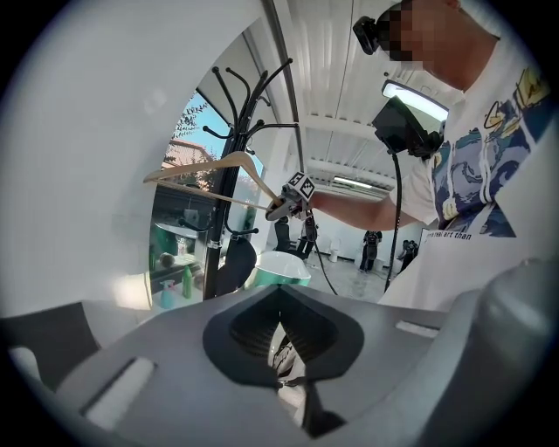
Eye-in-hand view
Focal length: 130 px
The z-distance from the camera to the spot at column 228, row 124 is 3.4 feet.
The camera sees the spot at column 366, row 118 at a depth of 5.1 feet.
A string stretched from the spot at column 348, row 240 to the spot at column 190, row 209 would measure 14.3 feet.
In the depth comparison of the spot at column 348, row 240 and the spot at column 286, row 173, the closer one is the spot at column 286, row 173.
The z-distance from the camera to the spot at column 190, row 209 is 2.8 feet.
